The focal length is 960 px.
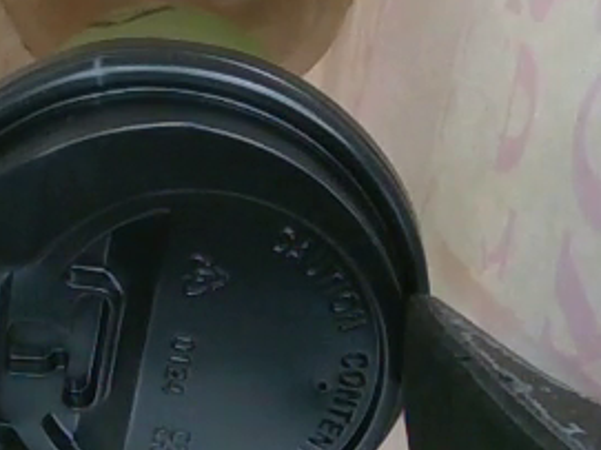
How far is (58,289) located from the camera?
0.136 m

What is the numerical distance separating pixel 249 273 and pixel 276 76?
0.029 meters

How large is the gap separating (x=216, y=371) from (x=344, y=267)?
2.5 centimetres

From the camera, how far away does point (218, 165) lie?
0.133 meters

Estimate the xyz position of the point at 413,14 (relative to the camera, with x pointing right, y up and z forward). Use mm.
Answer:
(27, 51, 233)

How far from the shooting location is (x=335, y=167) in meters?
0.142

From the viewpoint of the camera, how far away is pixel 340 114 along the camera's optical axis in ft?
0.475

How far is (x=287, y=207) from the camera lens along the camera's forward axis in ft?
0.449

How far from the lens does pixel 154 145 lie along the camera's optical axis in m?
0.131

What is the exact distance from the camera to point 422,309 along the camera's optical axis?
0.460 ft

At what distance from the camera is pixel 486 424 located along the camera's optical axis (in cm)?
11.0

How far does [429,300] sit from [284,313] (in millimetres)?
21

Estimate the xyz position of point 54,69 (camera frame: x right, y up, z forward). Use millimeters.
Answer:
(-35, 22, 133)

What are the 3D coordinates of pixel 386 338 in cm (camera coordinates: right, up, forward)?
(1.2, -1.7, 14.6)

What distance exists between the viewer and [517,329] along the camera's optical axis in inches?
8.21
